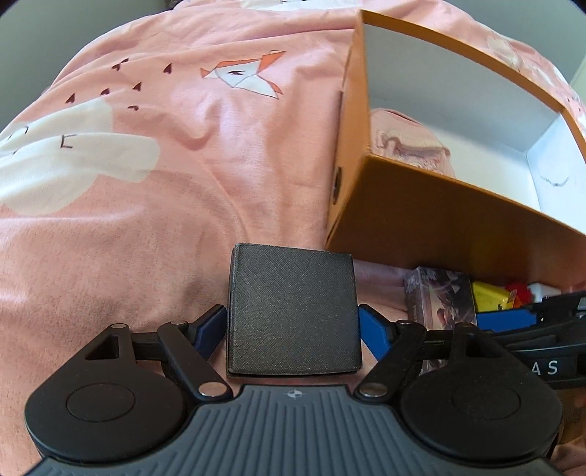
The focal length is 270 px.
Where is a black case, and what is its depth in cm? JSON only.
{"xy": [293, 311], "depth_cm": 13.4}
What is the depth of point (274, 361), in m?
0.121
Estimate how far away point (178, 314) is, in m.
0.124
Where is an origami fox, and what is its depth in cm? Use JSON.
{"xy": [243, 75], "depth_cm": 25.9}
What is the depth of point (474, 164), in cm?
26.3
